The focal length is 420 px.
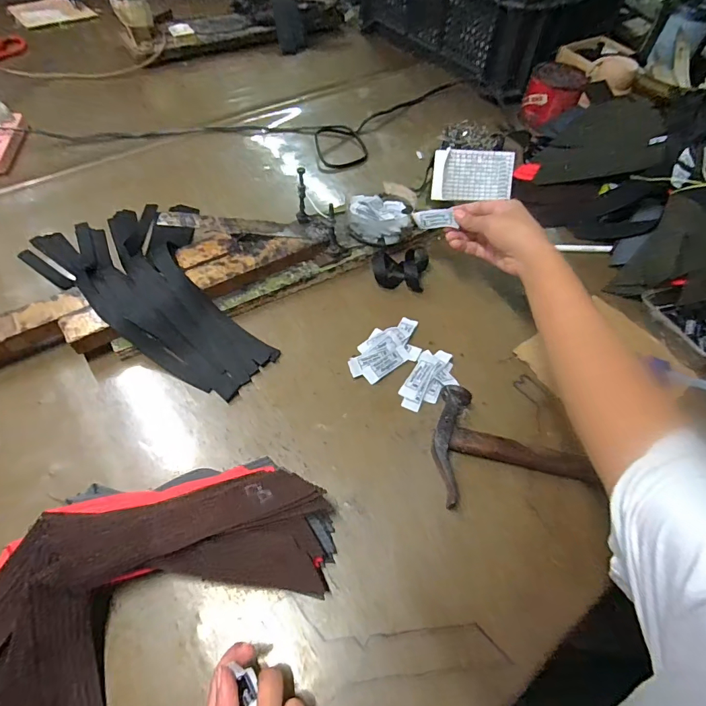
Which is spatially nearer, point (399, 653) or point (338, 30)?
point (399, 653)

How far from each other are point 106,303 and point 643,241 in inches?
27.02

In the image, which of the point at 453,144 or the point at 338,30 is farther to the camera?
the point at 338,30

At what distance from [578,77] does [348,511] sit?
83.6cm

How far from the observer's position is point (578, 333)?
385 mm

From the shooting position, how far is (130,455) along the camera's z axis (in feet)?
1.377

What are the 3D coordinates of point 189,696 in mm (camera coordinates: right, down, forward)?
(-125, 265, 325)

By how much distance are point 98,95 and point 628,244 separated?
1.088m

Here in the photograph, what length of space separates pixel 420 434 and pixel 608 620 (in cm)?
21.5

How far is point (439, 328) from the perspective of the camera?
20.73 inches

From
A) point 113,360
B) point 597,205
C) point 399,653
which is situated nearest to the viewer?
point 399,653

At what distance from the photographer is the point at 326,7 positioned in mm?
1045

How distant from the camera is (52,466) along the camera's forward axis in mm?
411

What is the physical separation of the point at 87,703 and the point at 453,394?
0.390m

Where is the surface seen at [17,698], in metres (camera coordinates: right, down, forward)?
(-0.231, 0.238, 0.293)

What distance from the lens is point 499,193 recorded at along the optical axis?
0.569 meters

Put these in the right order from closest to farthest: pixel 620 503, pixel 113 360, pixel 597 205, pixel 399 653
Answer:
1. pixel 620 503
2. pixel 399 653
3. pixel 113 360
4. pixel 597 205

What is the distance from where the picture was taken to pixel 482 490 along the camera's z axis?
1.335 feet

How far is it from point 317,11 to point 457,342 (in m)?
0.988

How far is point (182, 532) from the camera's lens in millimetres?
345

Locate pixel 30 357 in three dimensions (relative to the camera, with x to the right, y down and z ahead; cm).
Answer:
(-35.6, 0.6, 47.5)

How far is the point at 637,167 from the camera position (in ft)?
1.993

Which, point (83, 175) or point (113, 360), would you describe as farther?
point (83, 175)
